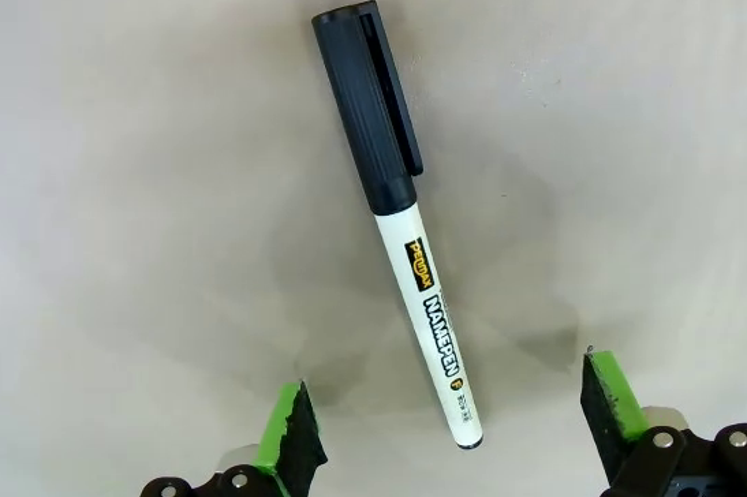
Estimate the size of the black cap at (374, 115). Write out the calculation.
True size: about 5.1 cm
Edge pixels: (342, 7), (403, 210)
Size in pixels = sqrt((403 - 342)^2 + (210 - 7)^2) = 212 px
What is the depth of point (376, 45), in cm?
11.0
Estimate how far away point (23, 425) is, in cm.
16.1
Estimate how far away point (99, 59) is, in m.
0.112
